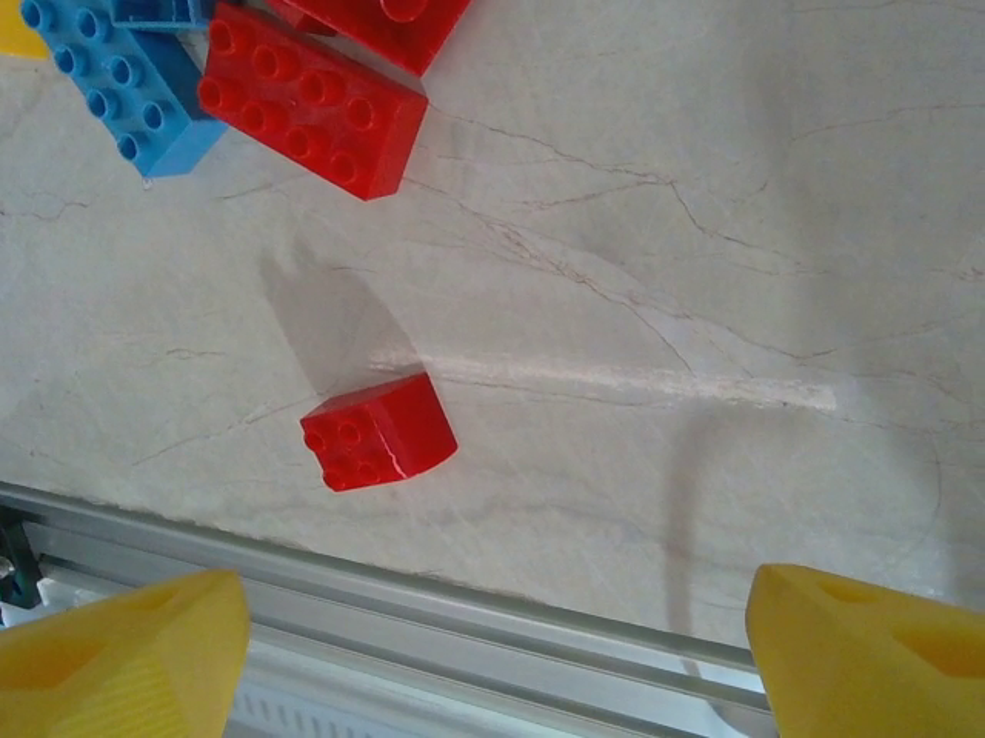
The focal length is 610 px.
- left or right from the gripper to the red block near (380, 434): left
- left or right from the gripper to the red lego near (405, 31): left
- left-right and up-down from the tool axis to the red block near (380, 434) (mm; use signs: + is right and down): [-38, 40]
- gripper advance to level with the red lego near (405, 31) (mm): 114
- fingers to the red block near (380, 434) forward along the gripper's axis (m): 0.110
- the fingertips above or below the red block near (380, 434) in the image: below
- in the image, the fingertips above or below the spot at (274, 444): below
